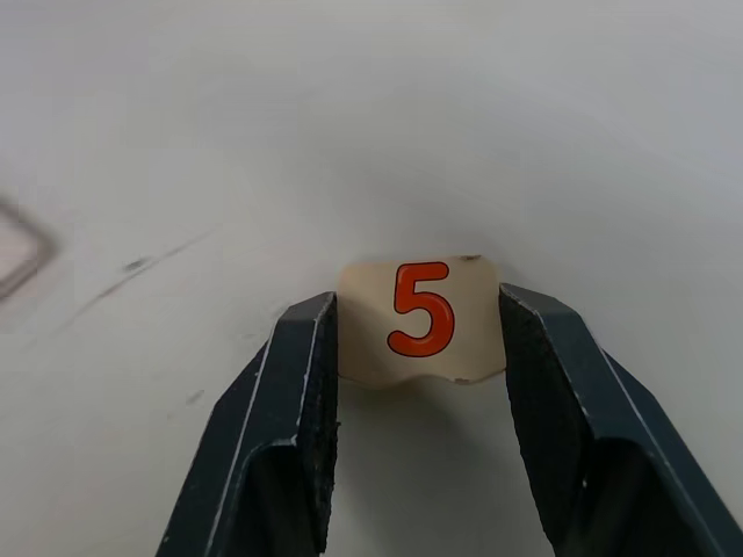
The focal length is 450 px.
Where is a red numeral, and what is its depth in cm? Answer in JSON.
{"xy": [409, 301], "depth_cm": 9.9}
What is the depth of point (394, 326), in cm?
9.7
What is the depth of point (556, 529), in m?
0.07
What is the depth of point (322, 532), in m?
0.07
